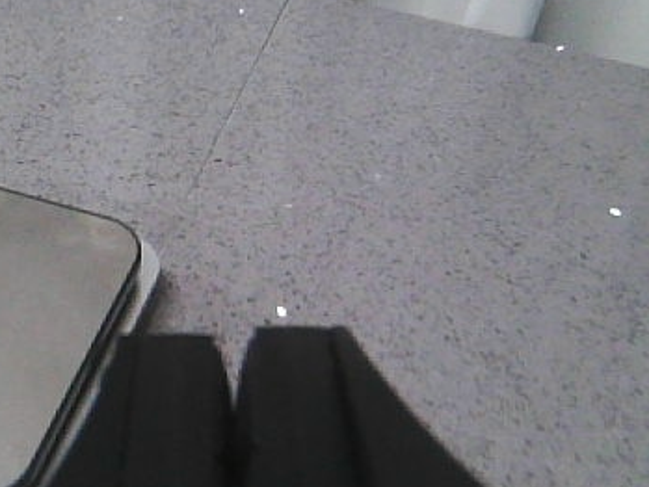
[request] Given the spot at pixel 311,6 and the spot at pixel 224,426, return the one closer to the camera.
[reply] the spot at pixel 224,426
[request] Tell me how far into the scene the spot at pixel 201,136 sits, measured from the camera.
[reply] ~50.6 centimetres
[request] Which one is closer up, the spot at pixel 294,129 or the spot at pixel 212,320?
[reply] the spot at pixel 212,320
[request] Is it the spot at pixel 278,207 or the spot at pixel 304,342 that's closer to the camera?
[reply] the spot at pixel 304,342
